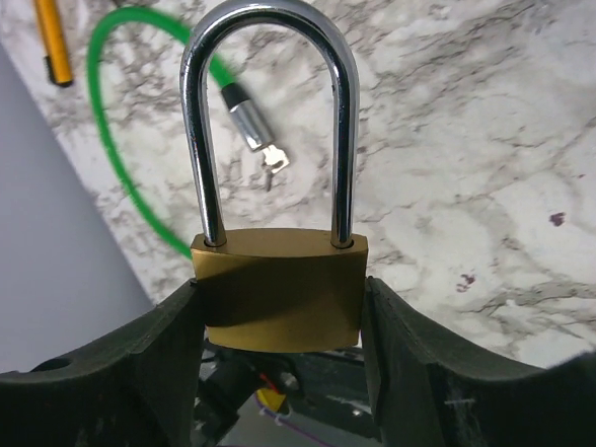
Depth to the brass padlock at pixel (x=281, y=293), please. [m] I'd estimate 0.130 m.
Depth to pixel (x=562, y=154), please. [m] I'd estimate 0.220 m.
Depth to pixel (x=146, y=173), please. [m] I'd estimate 0.512 m.
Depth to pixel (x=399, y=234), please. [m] I'd estimate 0.315 m.
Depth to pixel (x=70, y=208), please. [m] I'd estimate 0.689 m.
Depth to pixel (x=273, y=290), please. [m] I'd estimate 0.129 m.
